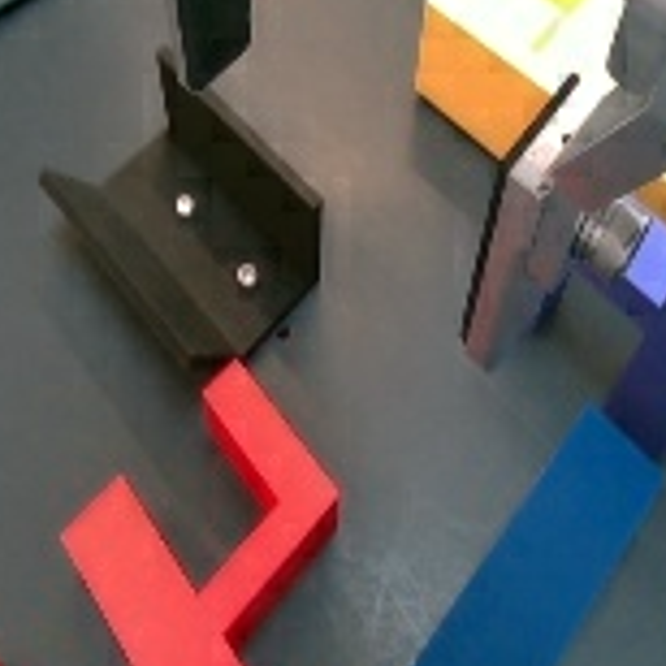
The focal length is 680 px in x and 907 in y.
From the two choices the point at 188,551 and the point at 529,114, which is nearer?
the point at 188,551

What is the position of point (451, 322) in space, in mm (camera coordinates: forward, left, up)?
(351, -61, 4)

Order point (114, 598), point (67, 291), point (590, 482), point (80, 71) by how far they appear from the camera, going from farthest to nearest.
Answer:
point (80, 71) > point (67, 291) > point (590, 482) > point (114, 598)

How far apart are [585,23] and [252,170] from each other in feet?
0.645

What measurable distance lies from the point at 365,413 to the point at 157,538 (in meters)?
0.109

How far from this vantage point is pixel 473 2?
0.373m

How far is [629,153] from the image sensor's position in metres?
0.100

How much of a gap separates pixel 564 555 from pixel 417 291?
0.430ft

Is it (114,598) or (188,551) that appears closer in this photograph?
(114,598)

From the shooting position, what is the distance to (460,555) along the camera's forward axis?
0.987 ft

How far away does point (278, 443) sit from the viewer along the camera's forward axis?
11.31 inches

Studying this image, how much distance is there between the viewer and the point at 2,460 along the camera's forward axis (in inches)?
12.27

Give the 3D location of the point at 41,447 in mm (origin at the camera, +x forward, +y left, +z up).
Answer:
(315, 139, -41)

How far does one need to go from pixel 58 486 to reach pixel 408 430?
16.5 cm

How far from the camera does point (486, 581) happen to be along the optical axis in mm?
260

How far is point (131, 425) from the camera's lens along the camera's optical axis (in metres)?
0.321

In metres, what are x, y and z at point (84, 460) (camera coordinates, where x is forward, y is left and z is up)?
(0.313, 0.117, -0.045)

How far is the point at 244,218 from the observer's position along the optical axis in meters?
0.366

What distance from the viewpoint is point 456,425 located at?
0.327 meters

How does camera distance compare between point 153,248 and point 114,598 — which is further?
point 153,248

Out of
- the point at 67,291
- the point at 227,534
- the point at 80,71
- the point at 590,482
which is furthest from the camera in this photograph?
the point at 80,71

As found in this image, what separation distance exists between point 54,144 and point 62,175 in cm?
5.7

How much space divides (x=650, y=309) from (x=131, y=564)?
0.224 metres
